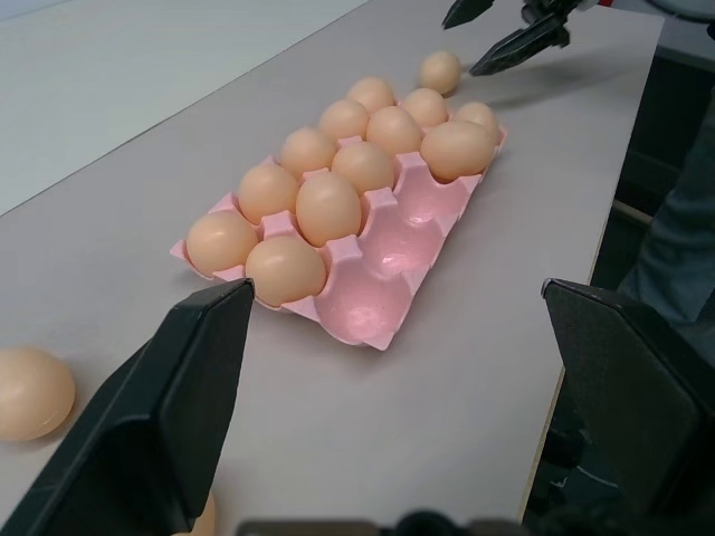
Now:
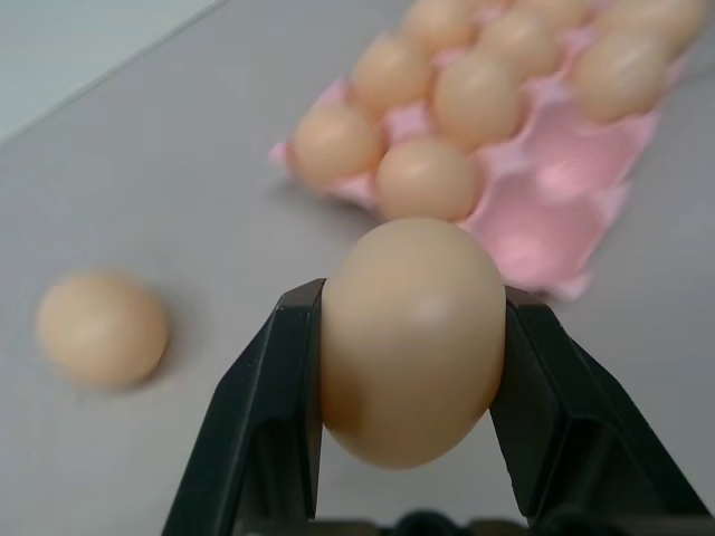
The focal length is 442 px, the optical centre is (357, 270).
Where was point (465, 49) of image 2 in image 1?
[326, 169]
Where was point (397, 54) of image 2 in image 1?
[268, 176]
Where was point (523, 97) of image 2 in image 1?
[363, 205]
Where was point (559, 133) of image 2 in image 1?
[393, 229]
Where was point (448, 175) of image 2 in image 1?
[295, 264]
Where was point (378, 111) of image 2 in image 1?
[256, 216]
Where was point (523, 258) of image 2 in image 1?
[366, 323]
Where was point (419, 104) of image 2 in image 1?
[286, 212]
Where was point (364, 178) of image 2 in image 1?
[238, 267]
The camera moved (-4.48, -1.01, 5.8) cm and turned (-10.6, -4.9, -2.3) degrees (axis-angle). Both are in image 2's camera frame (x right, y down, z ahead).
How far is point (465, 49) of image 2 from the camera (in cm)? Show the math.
Same point in image 1: (326, 169)
Lens distortion: small
Without the rotation = (326, 169) rotated by (10.6, 4.9, 2.3) degrees = (369, 78)
Shift in x = 369 − 465 = -96 px
Pixels from centre = 369 − 357 = 12 px
Depth = (focal length × move right − pixels from centre × move ahead) / shift = (442 × (-4.48) − 12 × 5.8) / (-96) = (-1980.16 − 69.6) / (-96) = -2049.76 / (-96) = 21.4 cm
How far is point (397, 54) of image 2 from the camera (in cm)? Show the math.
Same point in image 1: (268, 176)
Lens distortion: small
Without the rotation = (268, 176) rotated by (10.6, 4.9, 2.3) degrees = (308, 85)
Shift in x = 308 − 397 = -89 px
Pixels from centre = 308 − 357 = -49 px
Depth = (focal length × move right − pixels from centre × move ahead) / shift = (442 × (-4.48) − (-49) × 5.8) / (-89) = (-1980.16 − (-284.2)) / (-89) = -1695.96 / (-89) = 19.1 cm
